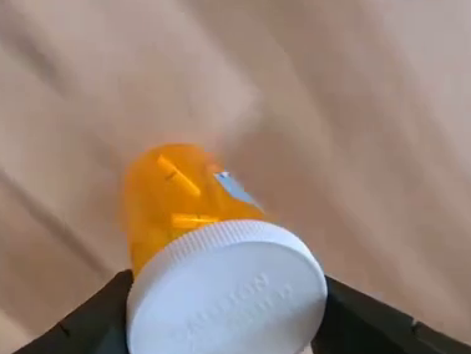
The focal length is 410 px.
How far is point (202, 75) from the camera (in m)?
0.148
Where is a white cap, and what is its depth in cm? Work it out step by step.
Pixel: (227, 303)
Edge pixels: (131, 353), (315, 261)
Apparent span = √((315 - 131)² + (353 - 261)²) = 206 px
Actual span ≈ 4.3 cm
Depth = focal length × actual span / apparent span = 410 × 4.3 / 206 = 8.6 cm
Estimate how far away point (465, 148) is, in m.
0.164
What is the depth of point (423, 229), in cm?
17.1
